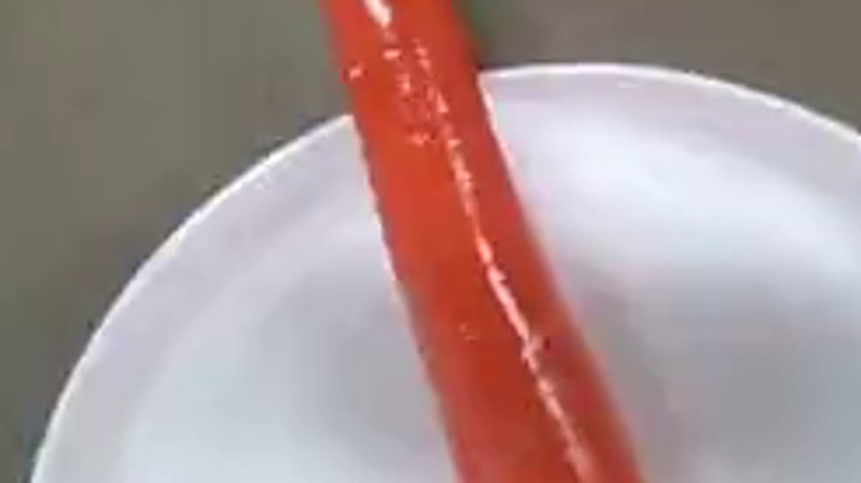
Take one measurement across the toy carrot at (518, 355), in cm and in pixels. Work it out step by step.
Real size ≈ 2.4 cm
Edges: (432, 382), (583, 336)
Size in the image = √((583 − 432)² + (382 − 336)²) = 158 px
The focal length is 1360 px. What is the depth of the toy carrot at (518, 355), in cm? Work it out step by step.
Depth = focal length × real size / size in the image = 1360 × 2.4 / 158 = 20.7 cm
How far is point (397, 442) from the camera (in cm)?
23.1
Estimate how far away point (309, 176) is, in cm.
21.7
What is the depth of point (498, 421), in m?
0.204
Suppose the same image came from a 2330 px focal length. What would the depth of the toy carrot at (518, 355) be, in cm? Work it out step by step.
Depth = focal length × real size / size in the image = 2330 × 2.4 / 158 = 35.4 cm
